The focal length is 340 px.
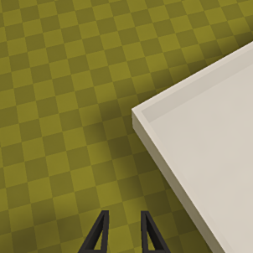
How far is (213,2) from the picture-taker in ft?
0.82

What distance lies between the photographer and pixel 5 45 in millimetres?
243

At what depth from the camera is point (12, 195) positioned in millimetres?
205

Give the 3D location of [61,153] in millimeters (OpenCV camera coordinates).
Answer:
(-40, 17, 213)

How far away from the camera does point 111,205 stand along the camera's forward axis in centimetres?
20.0

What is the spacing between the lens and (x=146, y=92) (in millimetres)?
225

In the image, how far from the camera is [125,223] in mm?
196

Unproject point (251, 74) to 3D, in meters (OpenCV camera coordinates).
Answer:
(0.084, -0.035, 0.223)

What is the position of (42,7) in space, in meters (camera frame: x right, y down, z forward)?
(-0.063, -0.090, 0.254)

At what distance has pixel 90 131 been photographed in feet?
0.71

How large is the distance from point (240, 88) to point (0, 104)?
159 mm

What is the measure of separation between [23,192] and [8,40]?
0.366 ft

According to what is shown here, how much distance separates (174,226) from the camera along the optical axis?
0.19 meters

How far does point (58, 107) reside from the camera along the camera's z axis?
224 mm
